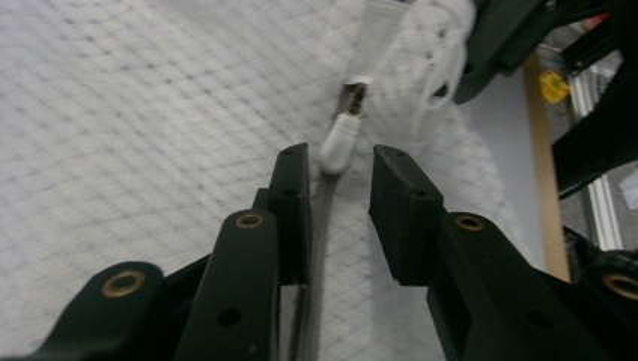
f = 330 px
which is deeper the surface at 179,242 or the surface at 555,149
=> Of the pair the surface at 179,242 and the surface at 555,149, the one farther out is the surface at 555,149.
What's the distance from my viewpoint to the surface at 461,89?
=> The depth of the surface at 461,89 is 10.7 centimeters.
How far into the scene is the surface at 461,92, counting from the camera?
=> In this image, the depth of the surface at 461,92 is roughly 10.9 centimeters.
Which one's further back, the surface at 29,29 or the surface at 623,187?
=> Seen from the camera, of the surface at 29,29 and the surface at 623,187 the further one is the surface at 623,187.
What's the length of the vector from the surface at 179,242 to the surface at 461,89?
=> The estimated distance from the surface at 461,89 to the surface at 179,242 is 10.8 centimeters.
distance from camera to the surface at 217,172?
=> Measured from the camera, the surface at 217,172 is 12.3 centimeters away.
